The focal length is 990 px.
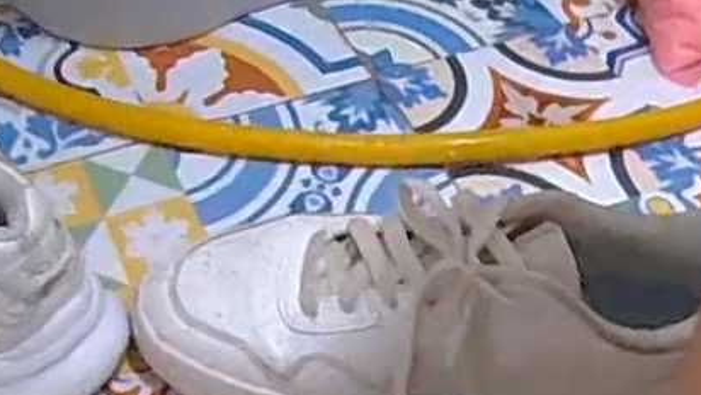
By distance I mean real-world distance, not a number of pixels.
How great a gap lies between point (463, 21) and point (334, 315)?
31.7 centimetres

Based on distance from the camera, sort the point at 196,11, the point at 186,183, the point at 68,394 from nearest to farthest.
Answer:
the point at 68,394 < the point at 186,183 < the point at 196,11

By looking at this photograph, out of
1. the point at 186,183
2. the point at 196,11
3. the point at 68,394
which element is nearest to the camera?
the point at 68,394

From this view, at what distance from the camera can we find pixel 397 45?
0.67 m

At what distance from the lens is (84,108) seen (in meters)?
0.58

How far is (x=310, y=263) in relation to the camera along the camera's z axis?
470 millimetres

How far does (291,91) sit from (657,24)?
255 millimetres

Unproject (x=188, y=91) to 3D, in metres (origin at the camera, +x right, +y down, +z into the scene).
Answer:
(-0.103, -0.067, 0.622)

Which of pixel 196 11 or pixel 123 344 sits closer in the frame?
pixel 123 344

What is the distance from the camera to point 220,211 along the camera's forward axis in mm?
568

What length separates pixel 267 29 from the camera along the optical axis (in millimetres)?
667

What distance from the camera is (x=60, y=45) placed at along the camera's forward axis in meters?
0.63

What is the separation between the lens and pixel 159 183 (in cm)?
57.3

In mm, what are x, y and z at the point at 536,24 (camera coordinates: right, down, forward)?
(129, -120, 697)

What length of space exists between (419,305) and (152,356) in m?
0.13

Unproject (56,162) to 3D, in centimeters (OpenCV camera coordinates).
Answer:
(-17.4, -2.0, 57.6)

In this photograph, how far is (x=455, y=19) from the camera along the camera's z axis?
2.281ft

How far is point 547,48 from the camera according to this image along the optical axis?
0.69m

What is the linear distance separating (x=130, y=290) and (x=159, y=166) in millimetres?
89

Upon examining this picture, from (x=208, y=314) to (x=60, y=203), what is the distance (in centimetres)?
14.6

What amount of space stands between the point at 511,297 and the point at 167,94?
290mm

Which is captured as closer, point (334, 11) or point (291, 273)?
point (291, 273)
